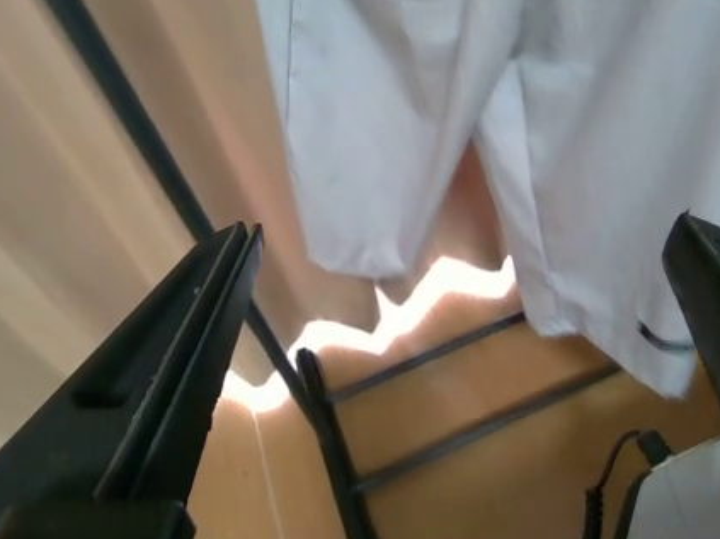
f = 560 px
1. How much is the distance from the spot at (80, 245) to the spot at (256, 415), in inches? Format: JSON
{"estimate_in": 16.2}
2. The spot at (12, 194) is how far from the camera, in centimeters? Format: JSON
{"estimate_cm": 68.0}
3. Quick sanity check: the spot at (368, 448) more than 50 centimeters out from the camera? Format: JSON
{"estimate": true}
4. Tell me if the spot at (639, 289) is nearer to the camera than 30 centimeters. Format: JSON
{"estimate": false}
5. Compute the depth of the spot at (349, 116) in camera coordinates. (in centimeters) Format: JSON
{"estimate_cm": 62.4}
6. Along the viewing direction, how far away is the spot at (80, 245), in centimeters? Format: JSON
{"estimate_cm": 76.6}
